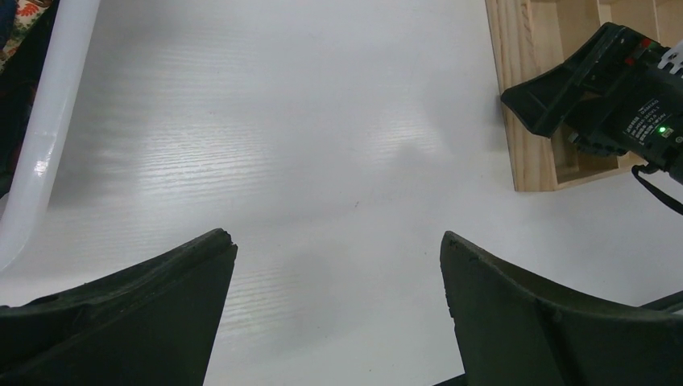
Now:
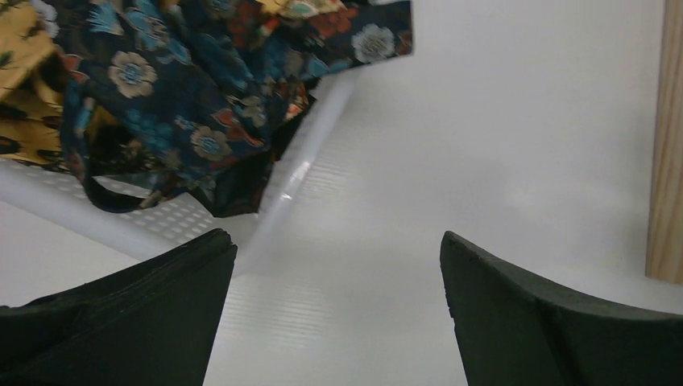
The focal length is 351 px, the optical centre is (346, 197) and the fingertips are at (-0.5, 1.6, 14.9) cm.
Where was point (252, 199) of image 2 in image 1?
[7, 169]
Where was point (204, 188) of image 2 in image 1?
out of view
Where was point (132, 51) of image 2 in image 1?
out of view
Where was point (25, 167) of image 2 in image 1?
out of view
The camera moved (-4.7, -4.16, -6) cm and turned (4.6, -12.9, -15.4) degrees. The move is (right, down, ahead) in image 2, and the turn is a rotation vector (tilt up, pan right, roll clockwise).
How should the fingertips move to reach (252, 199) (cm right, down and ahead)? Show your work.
In image 1: (7, 169)
Lens distortion: small
Corrected for the turn = (7, 169) rotated by (-4.6, 12.9, 15.4) degrees = (148, 134)
Parallax in x = 148 − 252 = -104 px
Pixels from centre = 148 − 346 = -198 px
Depth = (focal length × move right − pixels from centre × move ahead) / parallax = (351 × (-4.7) − (-198) × (-6)) / (-104) = (-1649.7 − 1188) / (-104) = -2837.7 / (-104) = 27.3 cm
Right of the camera = (x − centre x) × depth / focal length = (252 − 346) × 27.3 / 351 = -7.3 cm
Down from the camera = (y − centre y) × depth / focal length = (199 − 197) × 27.3 / 351 = 0.2 cm
From the fingertips = (right, down, depth) − fingertips = (-7.3, 0.2, 27.3) − (-0.5, 1.6, 14.9) = (-6.8, -1.4, 12.4) cm
Between the fingers? no
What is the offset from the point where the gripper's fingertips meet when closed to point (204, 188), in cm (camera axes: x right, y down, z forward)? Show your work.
In image 1: out of view, so can't triangulate
Depth ≈ 28.5 cm
Right of the camera = (x − centre x) × depth / focal length = (204 − 346) × 28.5 / 351 = -11.5 cm
Down from the camera = (y − centre y) × depth / focal length = (188 − 197) × 28.5 / 351 = -0.7 cm
From the fingertips = (right, down, depth) − fingertips = (-11.5, -0.7, 28.5) − (-0.5, 1.6, 14.9) = (-11.0, -2.3, 13.6) cm
Between the fingers? no
